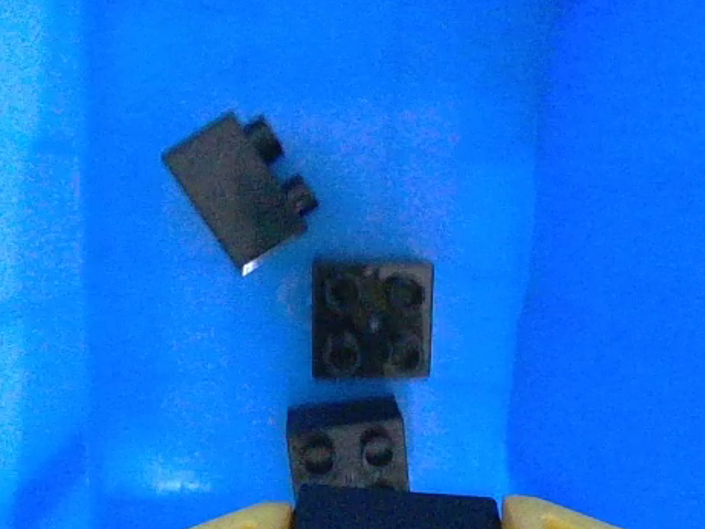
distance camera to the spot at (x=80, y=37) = 6.2 inches
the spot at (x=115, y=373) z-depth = 6.8 inches
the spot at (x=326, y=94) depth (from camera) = 6.7 inches
